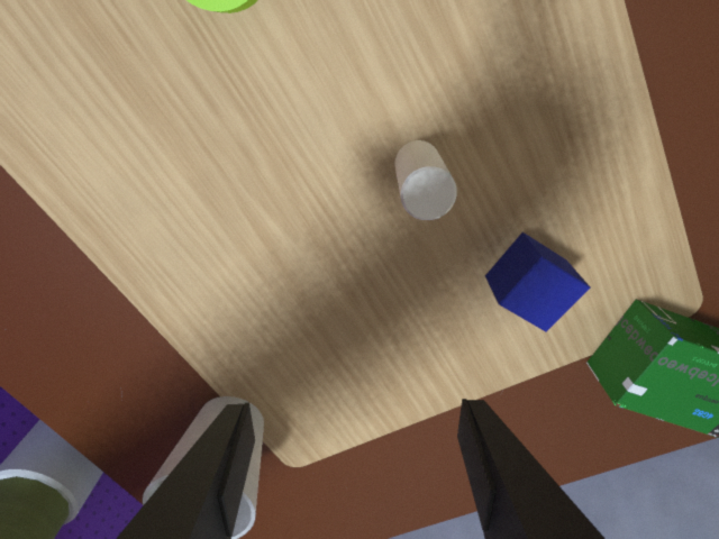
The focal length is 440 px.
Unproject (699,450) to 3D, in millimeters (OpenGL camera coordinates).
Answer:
(417, -222, -541)

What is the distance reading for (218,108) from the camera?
0.926 feet

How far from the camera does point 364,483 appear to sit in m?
0.449

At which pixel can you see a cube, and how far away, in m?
(535, 283), 0.287 m

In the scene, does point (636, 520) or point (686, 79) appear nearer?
point (686, 79)

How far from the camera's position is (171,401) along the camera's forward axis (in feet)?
1.322

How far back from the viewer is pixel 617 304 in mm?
342

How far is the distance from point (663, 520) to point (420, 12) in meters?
0.589

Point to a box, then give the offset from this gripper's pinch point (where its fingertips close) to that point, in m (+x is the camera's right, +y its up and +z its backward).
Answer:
(662, 367), offset (0.212, -0.024, -0.177)

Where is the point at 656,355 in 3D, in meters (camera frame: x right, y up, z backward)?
(0.205, -0.059, -0.304)

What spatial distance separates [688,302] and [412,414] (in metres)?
0.239

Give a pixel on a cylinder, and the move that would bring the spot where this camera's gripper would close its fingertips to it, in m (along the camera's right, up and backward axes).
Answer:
[424,181], offset (0.035, 0.090, -0.101)

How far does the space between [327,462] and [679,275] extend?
34.4cm

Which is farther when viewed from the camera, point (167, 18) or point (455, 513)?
point (455, 513)

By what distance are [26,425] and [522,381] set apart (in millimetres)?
530

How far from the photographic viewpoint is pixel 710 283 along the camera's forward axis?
33.3 cm

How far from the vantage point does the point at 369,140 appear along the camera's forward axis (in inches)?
11.39

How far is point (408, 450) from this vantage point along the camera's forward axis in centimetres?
42.5

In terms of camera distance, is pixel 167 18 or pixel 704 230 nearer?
pixel 167 18

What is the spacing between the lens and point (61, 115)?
28.7 cm
